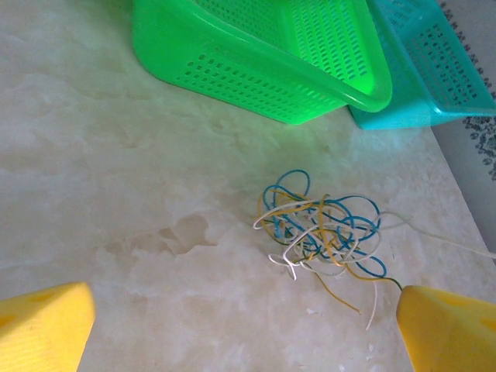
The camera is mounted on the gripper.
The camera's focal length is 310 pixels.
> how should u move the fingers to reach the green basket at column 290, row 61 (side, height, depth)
0.030 meters right, 0.059 meters up, 0.155 meters forward
